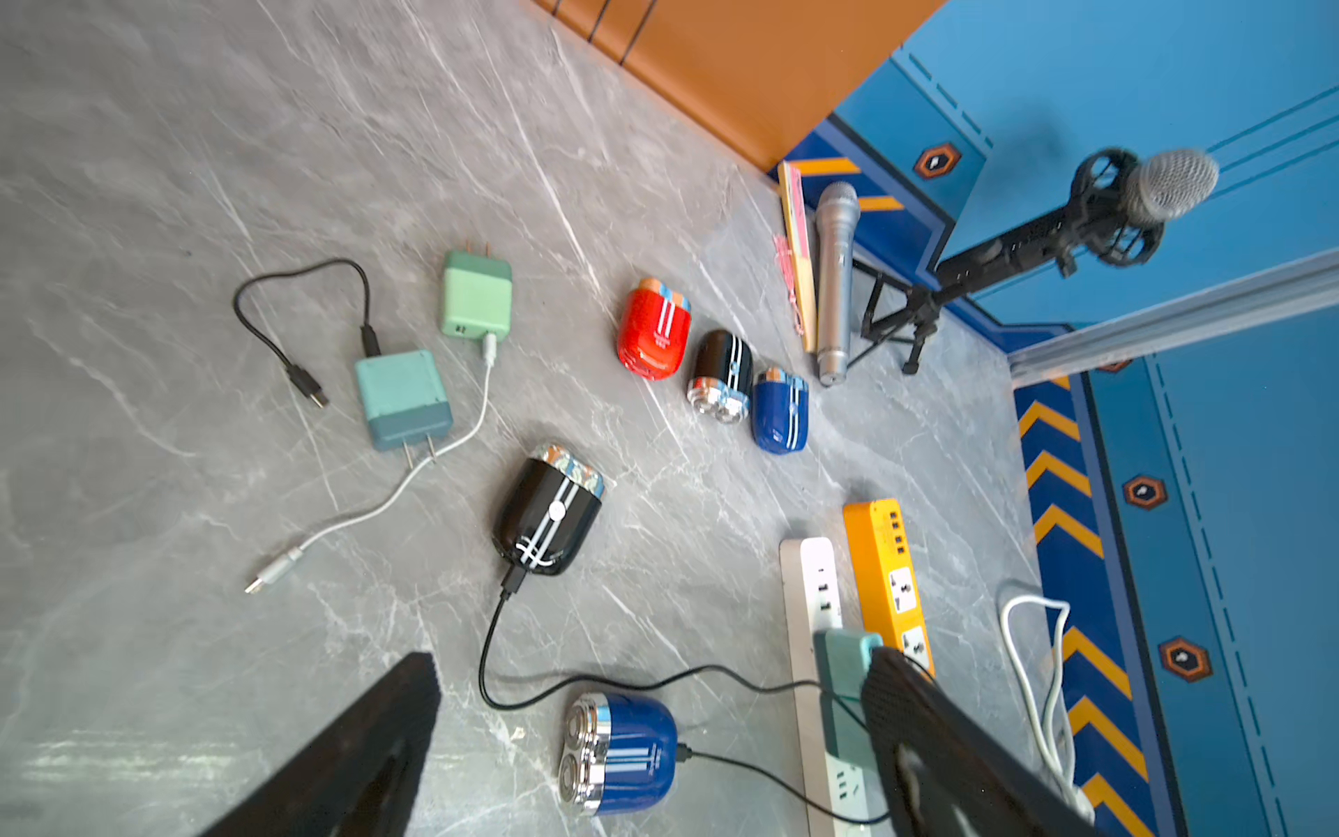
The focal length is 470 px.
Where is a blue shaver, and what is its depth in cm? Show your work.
Position in the image: (778, 390)
Endpoints: (780, 369), (780, 453)
Size in pixels = 453 − 369 = 84 px
Real size ≈ 7.1 cm
Depth = focal length × real size ÷ size in pixels = 470 × 7.1 ÷ 84 = 39.7 cm
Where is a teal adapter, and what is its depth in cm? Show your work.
Position in the image: (476, 277)
Endpoints: (474, 338), (478, 255)
Size in pixels = √((478 − 474)² + (338 − 255)²) = 83 px
Real size ≈ 5.0 cm
Depth = focal length × real size ÷ size in pixels = 470 × 5.0 ÷ 83 = 28.3 cm
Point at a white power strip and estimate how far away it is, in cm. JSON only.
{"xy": [834, 780], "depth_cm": 35.4}
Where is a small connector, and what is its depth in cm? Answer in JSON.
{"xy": [300, 376], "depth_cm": 25.0}
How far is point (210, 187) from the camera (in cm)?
25.7
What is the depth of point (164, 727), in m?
0.20
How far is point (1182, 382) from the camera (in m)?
0.65
